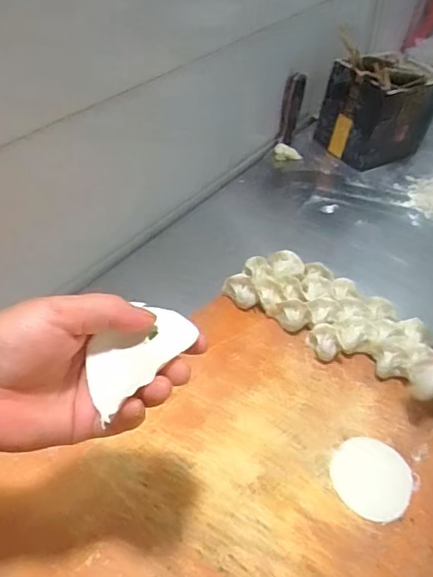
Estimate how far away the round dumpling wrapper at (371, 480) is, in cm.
46.2
